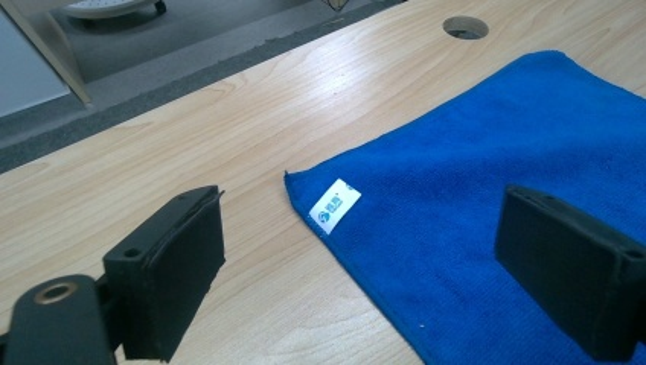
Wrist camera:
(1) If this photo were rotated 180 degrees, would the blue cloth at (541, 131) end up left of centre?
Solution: yes
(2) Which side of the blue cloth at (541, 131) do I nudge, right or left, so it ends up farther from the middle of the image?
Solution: left
